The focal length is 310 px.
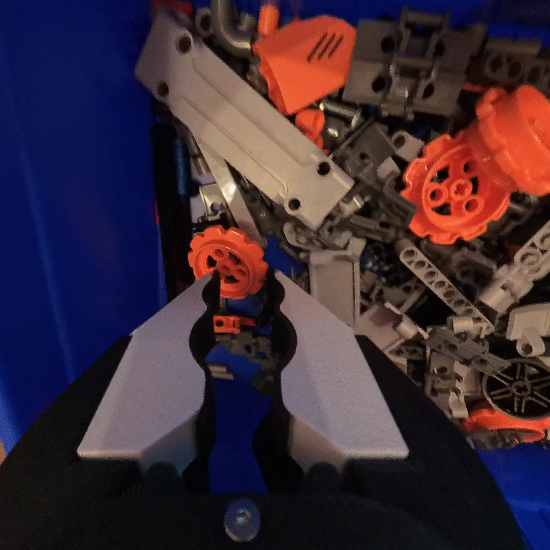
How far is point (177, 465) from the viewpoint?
0.064 meters

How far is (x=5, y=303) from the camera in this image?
0.245ft

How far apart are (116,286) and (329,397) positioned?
10.1cm

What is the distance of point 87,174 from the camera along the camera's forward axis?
0.100 m

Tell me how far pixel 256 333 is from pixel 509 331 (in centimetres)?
12.0

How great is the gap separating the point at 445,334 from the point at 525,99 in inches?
3.61

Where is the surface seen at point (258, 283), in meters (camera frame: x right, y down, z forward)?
(-0.009, 0.005, 0.143)

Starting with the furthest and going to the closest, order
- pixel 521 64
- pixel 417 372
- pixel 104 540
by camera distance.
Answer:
pixel 417 372 > pixel 521 64 > pixel 104 540

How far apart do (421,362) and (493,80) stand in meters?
0.131

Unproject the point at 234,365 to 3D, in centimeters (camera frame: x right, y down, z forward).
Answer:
(-2.7, 6.1, 19.3)

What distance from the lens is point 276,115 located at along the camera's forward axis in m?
0.116

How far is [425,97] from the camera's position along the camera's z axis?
0.121m

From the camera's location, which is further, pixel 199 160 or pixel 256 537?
pixel 199 160

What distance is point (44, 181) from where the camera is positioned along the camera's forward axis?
0.083m

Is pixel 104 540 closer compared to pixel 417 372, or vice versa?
pixel 104 540

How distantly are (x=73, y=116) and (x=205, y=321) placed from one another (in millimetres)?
72

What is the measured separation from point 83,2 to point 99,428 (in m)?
0.113

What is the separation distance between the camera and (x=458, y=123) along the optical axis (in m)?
0.131

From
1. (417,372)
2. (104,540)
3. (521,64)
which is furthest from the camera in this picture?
(417,372)

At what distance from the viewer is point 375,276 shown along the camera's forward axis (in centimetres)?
15.5

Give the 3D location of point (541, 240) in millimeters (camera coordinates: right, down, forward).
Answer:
(93, -11, 122)

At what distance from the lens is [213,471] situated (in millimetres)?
141
